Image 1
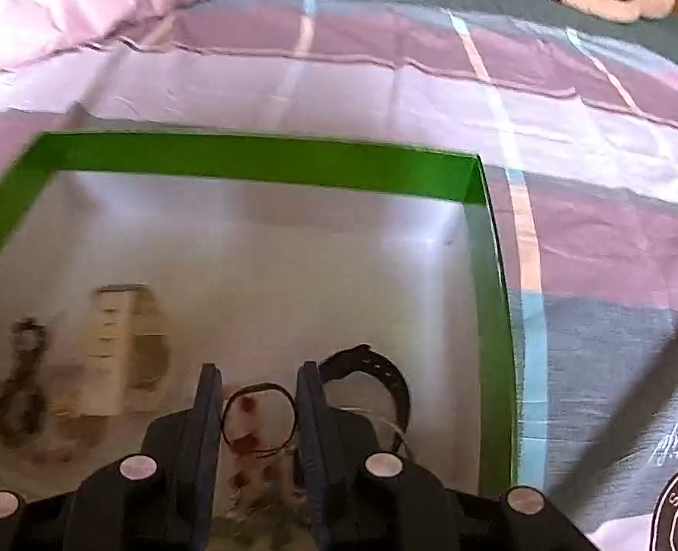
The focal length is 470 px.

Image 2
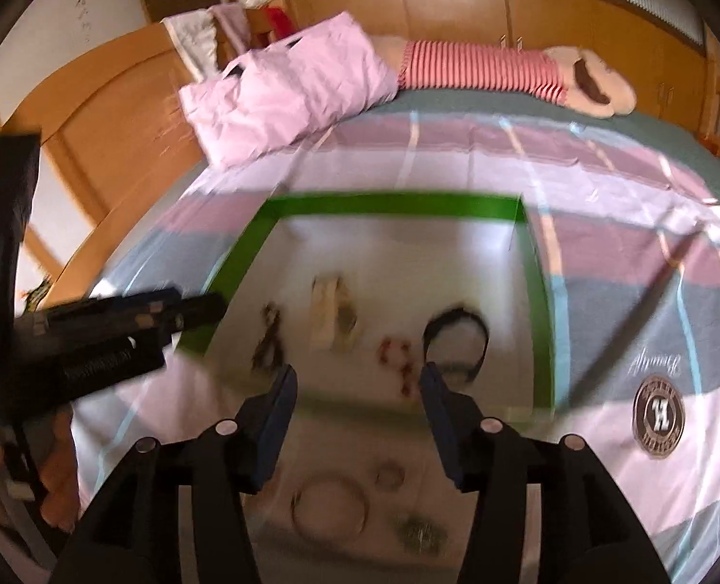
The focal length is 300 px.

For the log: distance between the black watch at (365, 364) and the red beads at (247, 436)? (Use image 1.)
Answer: 6.8 cm.
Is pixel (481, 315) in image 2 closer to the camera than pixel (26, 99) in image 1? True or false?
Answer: True.
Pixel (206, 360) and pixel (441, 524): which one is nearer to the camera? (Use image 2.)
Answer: Pixel (441, 524).
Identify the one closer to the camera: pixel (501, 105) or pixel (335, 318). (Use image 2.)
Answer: Pixel (335, 318).
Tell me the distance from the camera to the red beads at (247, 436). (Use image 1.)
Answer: 21.2 cm.
